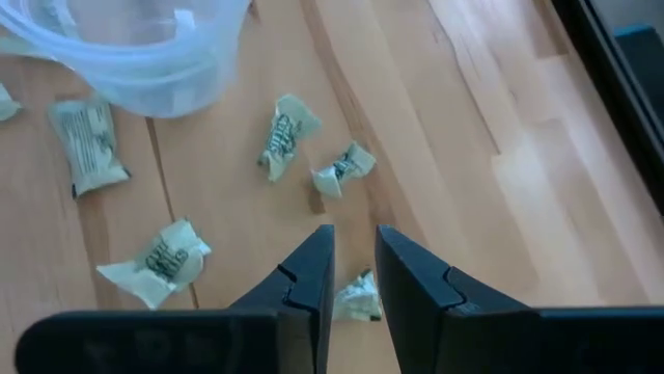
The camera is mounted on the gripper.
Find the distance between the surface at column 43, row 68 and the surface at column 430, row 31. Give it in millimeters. 262
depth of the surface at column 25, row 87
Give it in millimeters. 188
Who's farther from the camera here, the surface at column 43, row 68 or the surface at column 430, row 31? surface at column 430, row 31
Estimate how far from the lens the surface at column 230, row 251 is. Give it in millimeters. 193
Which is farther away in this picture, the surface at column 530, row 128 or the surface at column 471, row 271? surface at column 530, row 128
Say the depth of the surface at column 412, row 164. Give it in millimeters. 235
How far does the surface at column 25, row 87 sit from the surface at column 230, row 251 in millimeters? 147
